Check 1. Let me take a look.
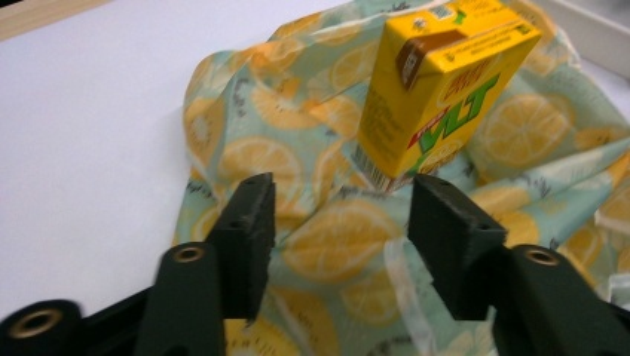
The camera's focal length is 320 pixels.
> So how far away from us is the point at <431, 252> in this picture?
Estimated at 3 inches.
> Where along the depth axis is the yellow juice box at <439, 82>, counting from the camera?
Close to 5 inches.
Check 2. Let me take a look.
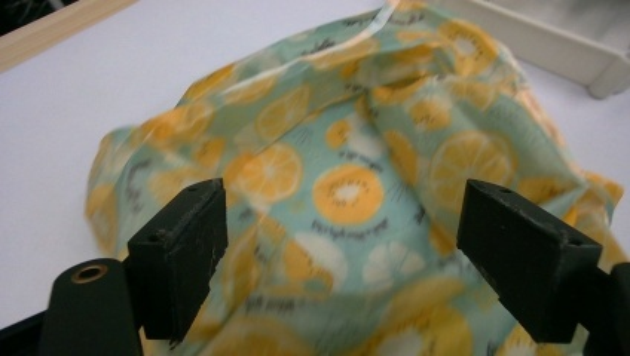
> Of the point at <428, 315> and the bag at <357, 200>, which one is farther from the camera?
That's the bag at <357, 200>.
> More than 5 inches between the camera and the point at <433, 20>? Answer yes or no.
yes
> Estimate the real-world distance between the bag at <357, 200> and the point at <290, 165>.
Best guess: 2 inches.
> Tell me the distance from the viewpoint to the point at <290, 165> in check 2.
I'd say 9 inches.
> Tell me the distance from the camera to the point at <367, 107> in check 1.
I'd say 7 inches.
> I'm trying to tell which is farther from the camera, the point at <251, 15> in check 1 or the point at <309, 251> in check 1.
I'd go with the point at <251, 15> in check 1.
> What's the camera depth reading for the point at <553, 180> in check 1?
Estimated at 6 inches.
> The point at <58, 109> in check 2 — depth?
Around 10 inches.
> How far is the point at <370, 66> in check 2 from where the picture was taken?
That's 8 inches.
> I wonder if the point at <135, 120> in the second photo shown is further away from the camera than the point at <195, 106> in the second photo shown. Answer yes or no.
yes
